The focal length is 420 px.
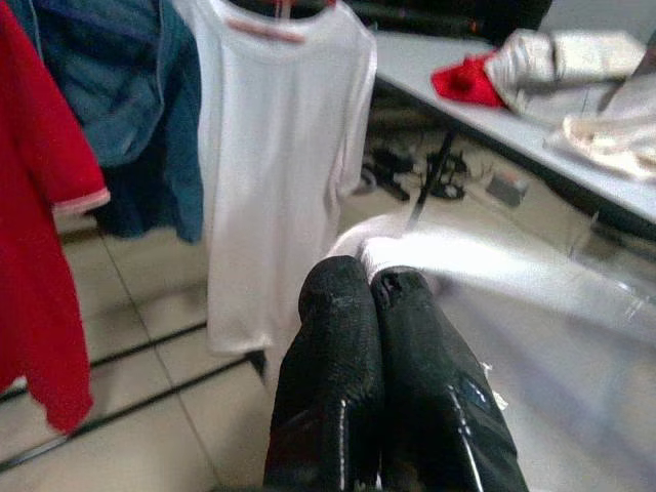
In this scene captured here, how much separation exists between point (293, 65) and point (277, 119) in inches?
3.49

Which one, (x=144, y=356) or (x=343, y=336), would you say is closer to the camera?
(x=343, y=336)

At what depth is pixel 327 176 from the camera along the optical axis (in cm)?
74.4

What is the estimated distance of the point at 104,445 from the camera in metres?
0.81

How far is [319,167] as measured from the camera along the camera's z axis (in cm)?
73.1

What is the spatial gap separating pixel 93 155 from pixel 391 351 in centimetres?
42.3

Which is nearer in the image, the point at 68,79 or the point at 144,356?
the point at 68,79

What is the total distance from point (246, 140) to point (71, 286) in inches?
13.27

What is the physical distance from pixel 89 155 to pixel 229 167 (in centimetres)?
31.4

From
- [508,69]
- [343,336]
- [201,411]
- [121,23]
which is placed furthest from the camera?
[201,411]

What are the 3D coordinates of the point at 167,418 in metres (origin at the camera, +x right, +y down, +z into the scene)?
(-0.329, 0.354, 0.850)

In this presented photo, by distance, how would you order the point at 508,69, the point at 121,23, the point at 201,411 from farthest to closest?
the point at 201,411, the point at 508,69, the point at 121,23

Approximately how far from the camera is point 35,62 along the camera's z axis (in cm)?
33.2

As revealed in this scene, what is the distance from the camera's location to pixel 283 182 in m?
0.74

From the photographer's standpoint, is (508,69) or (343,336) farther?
(508,69)

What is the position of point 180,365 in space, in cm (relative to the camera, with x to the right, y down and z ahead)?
(-33.7, 27.2, 95.4)

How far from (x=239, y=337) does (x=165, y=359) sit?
176 millimetres

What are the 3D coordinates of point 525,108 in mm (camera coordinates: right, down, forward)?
(309, -218, 632)

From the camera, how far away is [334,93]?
657mm

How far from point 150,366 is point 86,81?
0.69 meters

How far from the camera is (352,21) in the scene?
59.3cm

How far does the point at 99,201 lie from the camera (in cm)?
41.9

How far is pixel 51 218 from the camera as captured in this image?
1.419 ft
